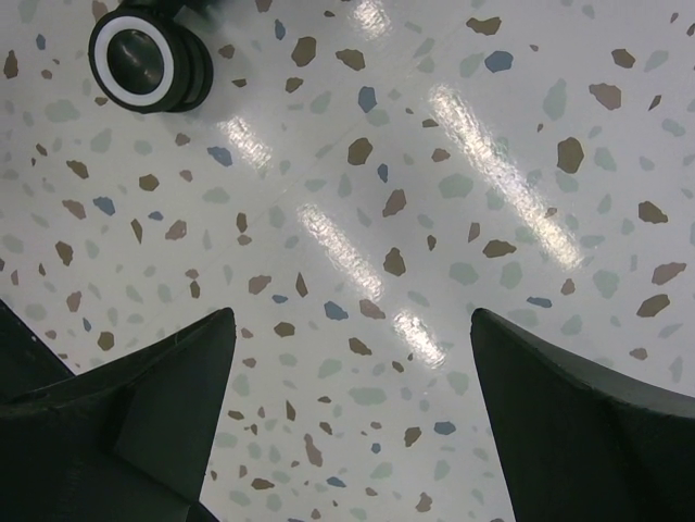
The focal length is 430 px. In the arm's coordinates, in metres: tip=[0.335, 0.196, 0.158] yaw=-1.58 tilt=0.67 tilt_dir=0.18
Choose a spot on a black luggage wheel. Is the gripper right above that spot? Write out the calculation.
Black luggage wheel: pixel (148, 53)
Where the gripper would land: (385, 246)
Gap right in the image: about -0.132 m
Gap up in the image: about 0.115 m
Image right, in the arm's axes = (cos(yaw), sin(yaw)) = (cos(-1.58), sin(-1.58)) = (-0.009, -1.000)
Image up, in the arm's axes = (-sin(yaw), cos(yaw)) = (1.000, -0.009)
Move = gap right * image right + gap up * image up = -0.132 * (-0.009, -1.000) + 0.115 * (1.000, -0.009) = (0.116, 0.131) m
New position = tip + move = (0.335, 0.196) + (0.116, 0.131) = (0.451, 0.327) m
Distance to move = sqrt(0.116^2 + 0.131^2) = 0.175 m
Lined up (within 0.02 m)? 0.175 >= 0.02, so no
